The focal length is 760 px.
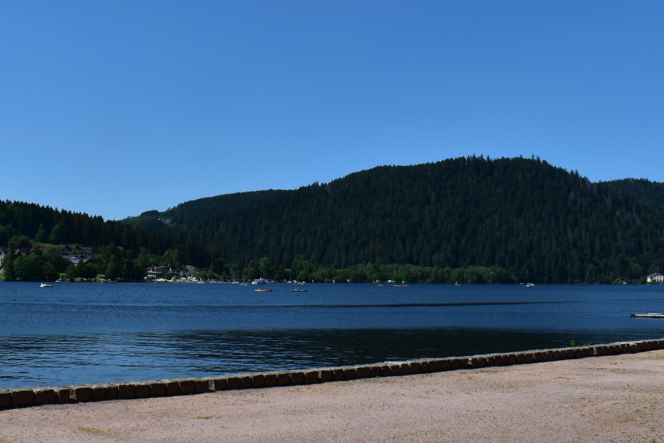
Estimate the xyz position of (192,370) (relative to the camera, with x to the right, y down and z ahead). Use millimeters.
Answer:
(-6564, 6970, 35705)

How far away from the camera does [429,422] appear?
15.0m

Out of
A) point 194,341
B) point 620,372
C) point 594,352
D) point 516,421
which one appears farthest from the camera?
point 194,341

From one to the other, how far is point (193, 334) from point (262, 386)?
150 ft

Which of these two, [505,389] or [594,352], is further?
[594,352]

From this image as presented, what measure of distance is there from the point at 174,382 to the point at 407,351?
35.8 metres

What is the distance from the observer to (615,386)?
2078 cm

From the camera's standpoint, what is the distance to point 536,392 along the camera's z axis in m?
19.3

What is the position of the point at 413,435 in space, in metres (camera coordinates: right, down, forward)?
(1.40, 3.74, 13.68)

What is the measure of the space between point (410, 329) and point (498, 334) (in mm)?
10520

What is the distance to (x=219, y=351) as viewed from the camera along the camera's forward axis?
157ft

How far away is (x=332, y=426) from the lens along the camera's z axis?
1447cm

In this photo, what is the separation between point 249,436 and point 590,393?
32.2 ft

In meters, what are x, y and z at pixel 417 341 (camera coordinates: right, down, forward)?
(6.80, 9.61, 62.52)

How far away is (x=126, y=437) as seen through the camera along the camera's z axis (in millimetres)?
12902

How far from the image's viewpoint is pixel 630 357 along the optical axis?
2966 centimetres

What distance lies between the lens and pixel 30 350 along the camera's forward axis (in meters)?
46.5

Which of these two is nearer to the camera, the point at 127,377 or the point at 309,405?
the point at 309,405

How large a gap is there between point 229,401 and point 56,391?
3756 millimetres

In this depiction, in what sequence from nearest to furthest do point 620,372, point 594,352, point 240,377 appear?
point 240,377, point 620,372, point 594,352

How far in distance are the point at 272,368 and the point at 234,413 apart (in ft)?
73.7

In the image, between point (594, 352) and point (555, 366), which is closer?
point (555, 366)

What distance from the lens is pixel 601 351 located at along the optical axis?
30.9 meters
